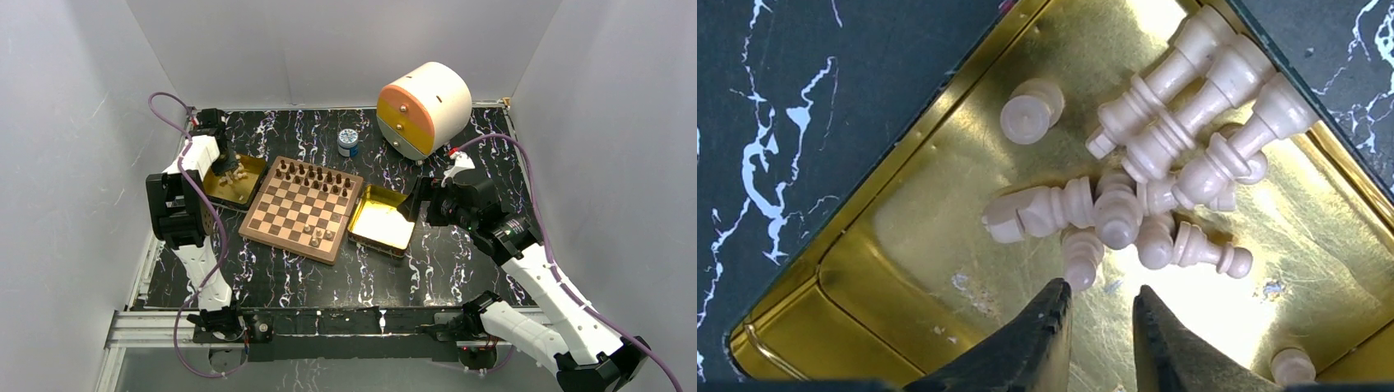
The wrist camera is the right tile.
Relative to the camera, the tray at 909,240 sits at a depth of 189 mm.
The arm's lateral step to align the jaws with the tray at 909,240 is 70 mm left.
